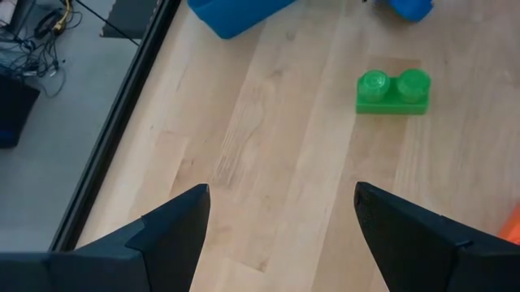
- Looking at this frame, should the TCP go left to align with the green block @ (392, 92)?
- no
- Report the distance the green block @ (392, 92) lies ahead of the fingertips along the gripper's heading.
- roughly 14.7 cm
